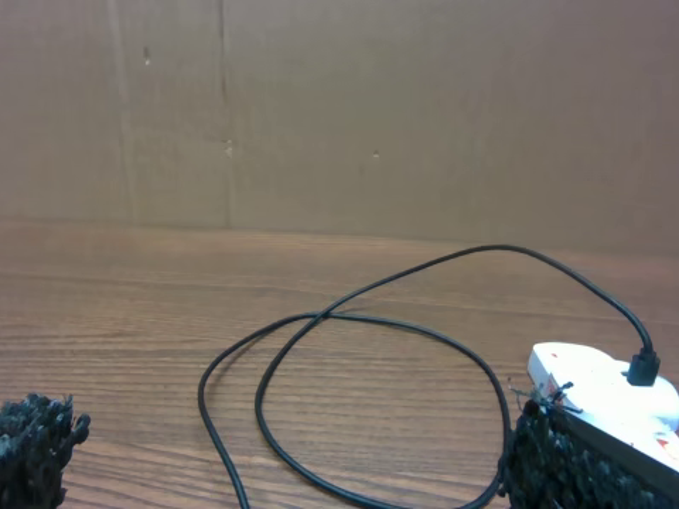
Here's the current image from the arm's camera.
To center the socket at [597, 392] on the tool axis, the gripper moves 7.5 in to the right and 5.1 in down.
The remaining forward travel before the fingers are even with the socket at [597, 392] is 6.1 in.
